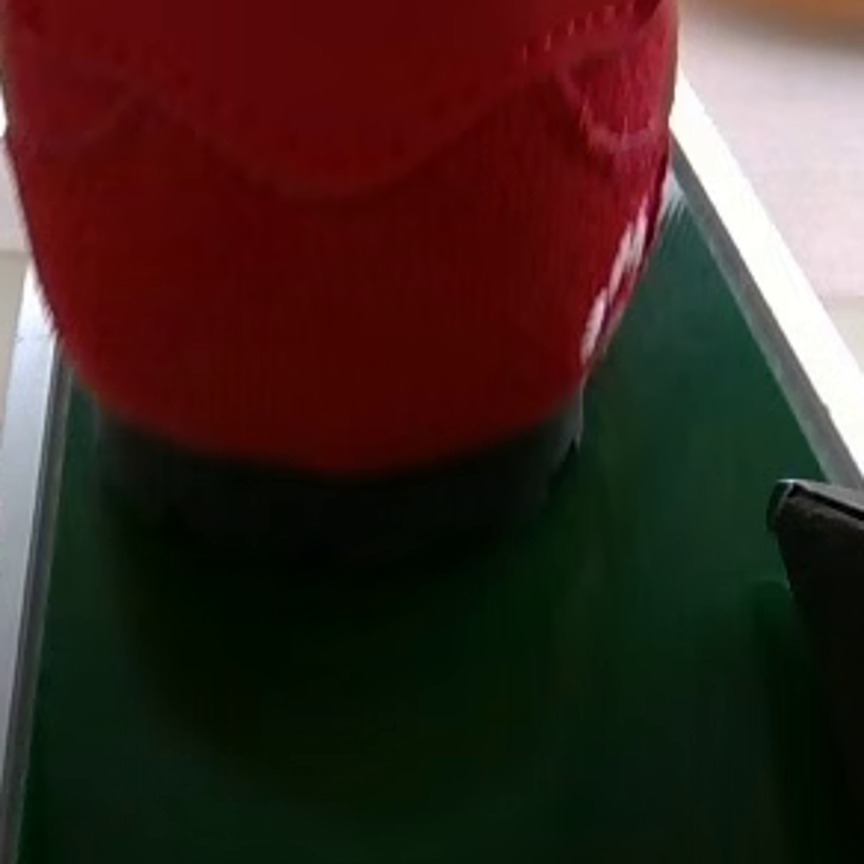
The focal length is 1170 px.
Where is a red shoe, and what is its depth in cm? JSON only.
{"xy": [338, 34], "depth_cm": 7.7}
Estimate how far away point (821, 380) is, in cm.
12.5
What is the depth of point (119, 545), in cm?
11.3
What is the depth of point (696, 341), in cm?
12.9
